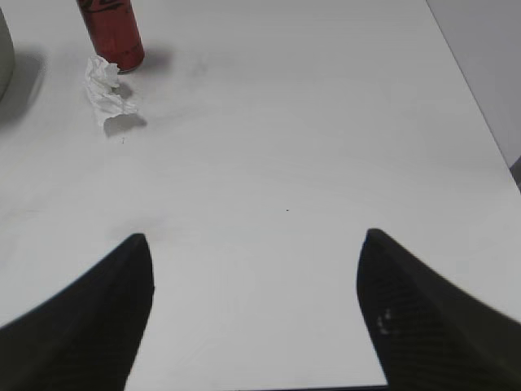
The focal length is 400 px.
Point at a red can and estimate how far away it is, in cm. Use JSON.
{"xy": [109, 19], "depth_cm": 44.8}
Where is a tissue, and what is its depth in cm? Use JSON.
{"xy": [109, 105], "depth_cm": 43.9}
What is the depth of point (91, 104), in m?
0.466
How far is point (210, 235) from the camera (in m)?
0.372
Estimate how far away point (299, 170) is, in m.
0.416
